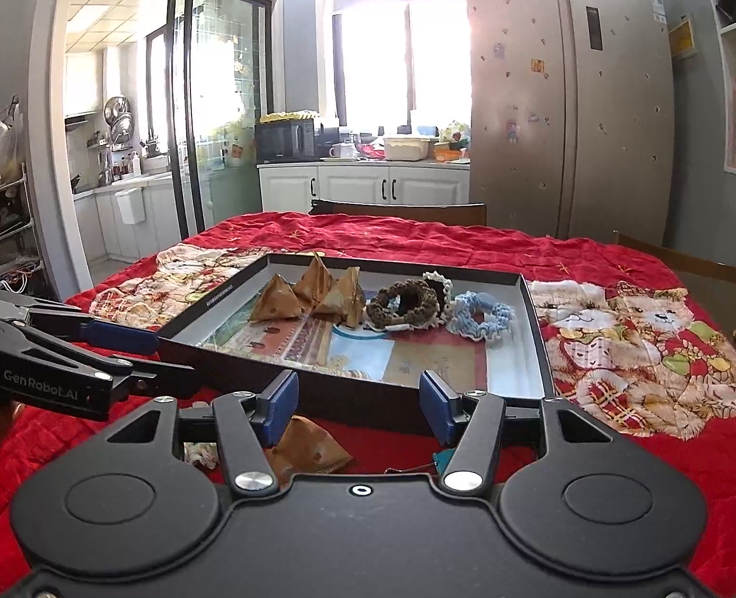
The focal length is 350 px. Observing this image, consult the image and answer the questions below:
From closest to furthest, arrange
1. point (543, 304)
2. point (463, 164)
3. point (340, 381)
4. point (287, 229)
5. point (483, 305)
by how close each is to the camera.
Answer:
point (340, 381), point (483, 305), point (543, 304), point (287, 229), point (463, 164)

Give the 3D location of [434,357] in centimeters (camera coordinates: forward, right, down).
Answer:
(30.2, 5.7, 5.0)

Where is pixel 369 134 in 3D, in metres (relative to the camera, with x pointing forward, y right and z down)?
(2.143, 0.012, -1.062)

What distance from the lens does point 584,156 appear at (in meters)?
1.144

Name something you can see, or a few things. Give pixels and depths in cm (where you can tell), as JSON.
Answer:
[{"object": "dark crocheted scrunchie", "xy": [403, 303], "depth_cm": 36.1}, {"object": "tall steel fridge", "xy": [568, 109], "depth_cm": 109.2}, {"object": "window", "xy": [401, 61]}]

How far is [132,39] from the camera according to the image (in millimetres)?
2425

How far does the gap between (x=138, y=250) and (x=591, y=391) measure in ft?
11.025

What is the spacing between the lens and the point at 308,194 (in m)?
2.085

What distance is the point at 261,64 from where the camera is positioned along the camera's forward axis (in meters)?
2.066

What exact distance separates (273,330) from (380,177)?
1.695 m

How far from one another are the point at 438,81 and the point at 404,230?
1.834 metres

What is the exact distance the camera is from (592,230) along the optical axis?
123.7 cm

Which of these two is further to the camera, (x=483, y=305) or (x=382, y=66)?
(x=382, y=66)

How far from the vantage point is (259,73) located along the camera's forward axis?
208.1 centimetres

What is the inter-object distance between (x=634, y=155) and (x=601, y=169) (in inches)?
6.72

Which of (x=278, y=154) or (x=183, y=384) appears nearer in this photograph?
(x=183, y=384)

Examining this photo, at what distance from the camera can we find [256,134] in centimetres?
208.4

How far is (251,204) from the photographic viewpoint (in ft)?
7.461
